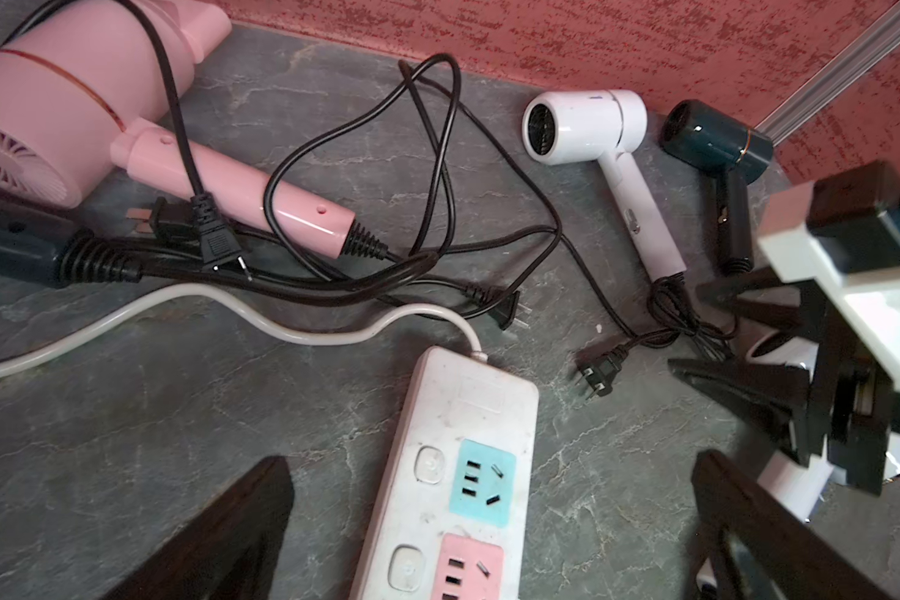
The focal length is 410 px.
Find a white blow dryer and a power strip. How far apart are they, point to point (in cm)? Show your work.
White blow dryer: pixel (579, 126), depth ≈ 38.4 cm
Power strip: pixel (444, 539), depth ≈ 20.5 cm
Difference in the image plane ≈ 26.0 cm
Depth difference = 38.4 - 20.5 = 17.9 cm
Total distance = √(difference in the image plane² + depth difference²) = √(26.0² + 17.9²) = 31.6 cm
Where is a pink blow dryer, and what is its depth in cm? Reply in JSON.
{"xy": [45, 114], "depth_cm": 20.3}
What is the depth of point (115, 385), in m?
0.209
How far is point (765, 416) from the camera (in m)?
0.236
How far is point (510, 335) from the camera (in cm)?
31.2
